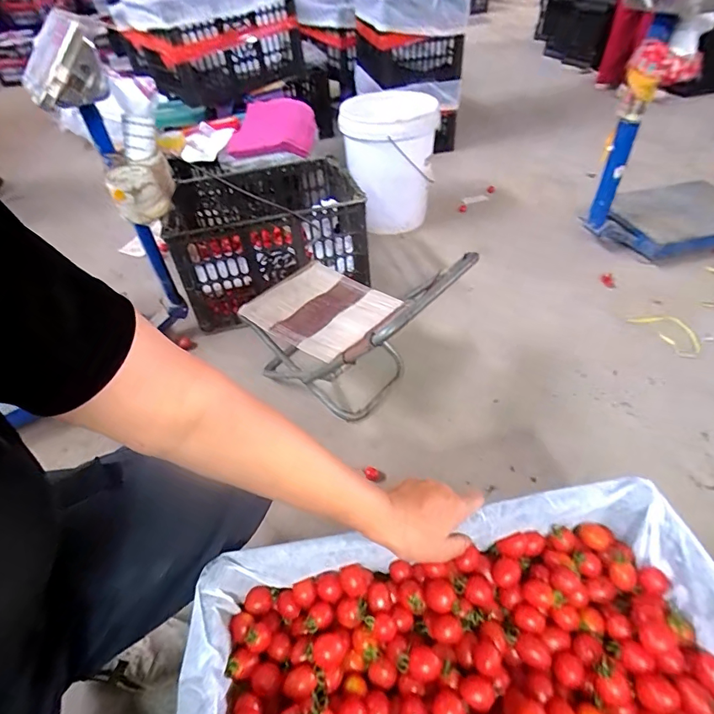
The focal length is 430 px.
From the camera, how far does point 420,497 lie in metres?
0.446

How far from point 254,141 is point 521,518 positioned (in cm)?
149.8

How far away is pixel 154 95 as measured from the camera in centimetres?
196.3

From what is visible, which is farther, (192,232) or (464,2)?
(464,2)

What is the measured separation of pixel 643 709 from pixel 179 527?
18.43 inches

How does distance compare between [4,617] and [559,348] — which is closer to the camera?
[4,617]

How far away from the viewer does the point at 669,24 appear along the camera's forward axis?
92.1 centimetres

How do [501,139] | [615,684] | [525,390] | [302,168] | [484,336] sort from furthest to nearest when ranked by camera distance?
[501,139]
[302,168]
[484,336]
[525,390]
[615,684]

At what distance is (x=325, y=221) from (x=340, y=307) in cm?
29.2

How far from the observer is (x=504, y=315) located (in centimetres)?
115.1

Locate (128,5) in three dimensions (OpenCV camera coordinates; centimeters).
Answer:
(-73.4, -112.7, 136.8)

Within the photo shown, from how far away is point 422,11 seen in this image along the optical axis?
148.8 centimetres

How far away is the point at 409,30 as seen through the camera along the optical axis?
153.8 cm

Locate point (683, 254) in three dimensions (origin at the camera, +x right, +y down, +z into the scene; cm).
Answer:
(94.2, -29.7, 122.9)

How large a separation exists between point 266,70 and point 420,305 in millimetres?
1434

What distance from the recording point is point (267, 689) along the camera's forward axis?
404mm

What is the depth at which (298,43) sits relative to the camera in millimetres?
1574

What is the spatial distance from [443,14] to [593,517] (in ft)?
5.745

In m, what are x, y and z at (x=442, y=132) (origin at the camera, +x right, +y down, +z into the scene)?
(0.387, -1.018, 1.935)

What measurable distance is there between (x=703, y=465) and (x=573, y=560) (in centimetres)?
50.0

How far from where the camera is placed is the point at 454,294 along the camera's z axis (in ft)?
3.964

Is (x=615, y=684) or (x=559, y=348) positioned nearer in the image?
(x=615, y=684)

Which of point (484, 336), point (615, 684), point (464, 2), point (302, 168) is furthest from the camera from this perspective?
point (464, 2)
